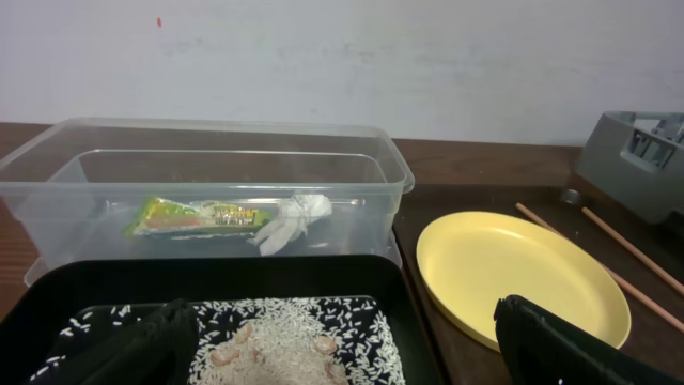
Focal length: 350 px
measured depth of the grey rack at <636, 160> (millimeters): 475
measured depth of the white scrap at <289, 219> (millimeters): 283
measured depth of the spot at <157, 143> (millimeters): 355
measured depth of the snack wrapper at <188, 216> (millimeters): 267
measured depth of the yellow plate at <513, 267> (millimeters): 348
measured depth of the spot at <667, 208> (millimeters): 433
